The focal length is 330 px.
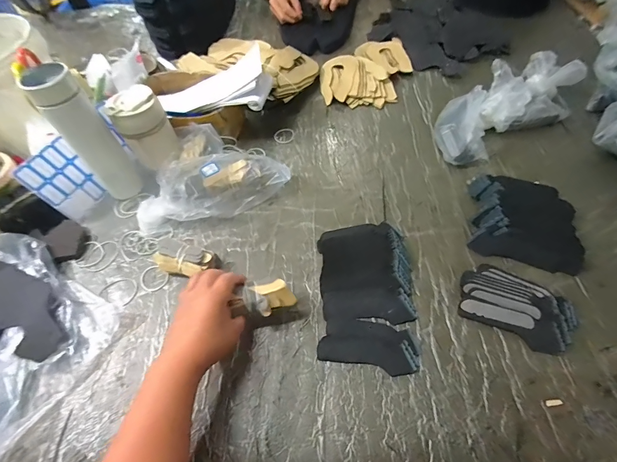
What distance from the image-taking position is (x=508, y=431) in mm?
367

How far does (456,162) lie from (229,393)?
51.3cm

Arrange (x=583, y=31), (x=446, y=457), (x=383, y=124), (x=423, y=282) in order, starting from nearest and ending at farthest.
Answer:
1. (x=446, y=457)
2. (x=423, y=282)
3. (x=383, y=124)
4. (x=583, y=31)

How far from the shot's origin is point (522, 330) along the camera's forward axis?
41.6cm

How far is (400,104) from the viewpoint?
690 millimetres

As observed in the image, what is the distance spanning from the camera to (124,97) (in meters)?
0.524

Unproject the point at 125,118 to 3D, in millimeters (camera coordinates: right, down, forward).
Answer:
(-284, -175, 506)

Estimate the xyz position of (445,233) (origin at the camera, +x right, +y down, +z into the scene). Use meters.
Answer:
(0.217, 0.004, 0.518)

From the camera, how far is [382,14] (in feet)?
2.780

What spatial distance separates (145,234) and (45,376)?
0.236 metres

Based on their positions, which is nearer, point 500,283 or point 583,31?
point 500,283

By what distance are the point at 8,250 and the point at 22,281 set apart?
6.0 centimetres

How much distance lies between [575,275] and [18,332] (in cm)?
77.6

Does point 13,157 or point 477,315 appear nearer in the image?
point 477,315

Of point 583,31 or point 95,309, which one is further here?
point 583,31

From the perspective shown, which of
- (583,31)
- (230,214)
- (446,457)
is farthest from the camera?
(583,31)

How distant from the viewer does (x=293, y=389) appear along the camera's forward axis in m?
0.411

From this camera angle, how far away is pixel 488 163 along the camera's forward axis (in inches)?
22.74

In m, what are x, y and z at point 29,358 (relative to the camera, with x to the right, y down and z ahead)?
(-0.366, 0.167, 0.429)

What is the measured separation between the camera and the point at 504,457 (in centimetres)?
35.3

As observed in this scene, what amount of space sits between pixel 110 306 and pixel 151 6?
67.3 cm

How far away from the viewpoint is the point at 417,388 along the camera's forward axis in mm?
398
